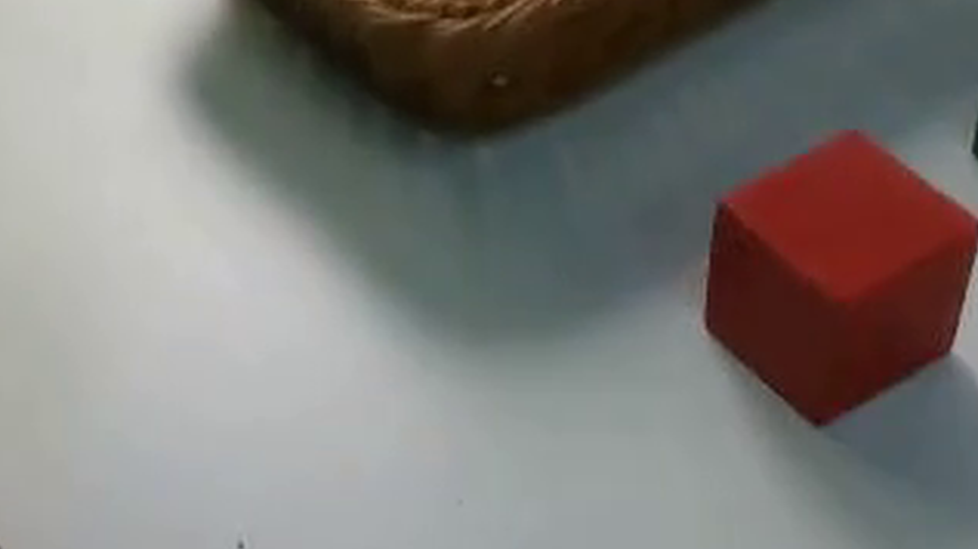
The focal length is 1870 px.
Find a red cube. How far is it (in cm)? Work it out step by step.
Location: (840, 266)
Opposite edges: (723, 341), (955, 205)
Size in pixels = √((955 - 723)² + (341 - 205)²) = 269 px
Real size ≈ 7.1 cm
Distance from the camera = focal length · real size / size in pixels = 1870 · 7.1 / 269 = 49.4 cm
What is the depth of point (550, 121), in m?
0.599
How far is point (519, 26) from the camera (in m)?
0.535
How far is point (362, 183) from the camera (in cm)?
58.5
